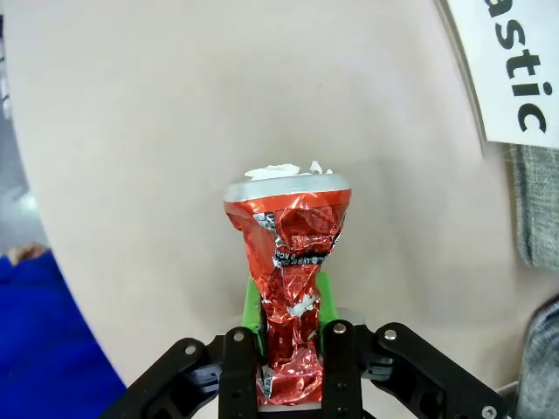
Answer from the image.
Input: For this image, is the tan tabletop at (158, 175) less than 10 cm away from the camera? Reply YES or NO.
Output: NO.
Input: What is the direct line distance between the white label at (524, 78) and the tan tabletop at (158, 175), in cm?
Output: 19
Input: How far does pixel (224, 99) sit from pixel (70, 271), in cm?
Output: 17
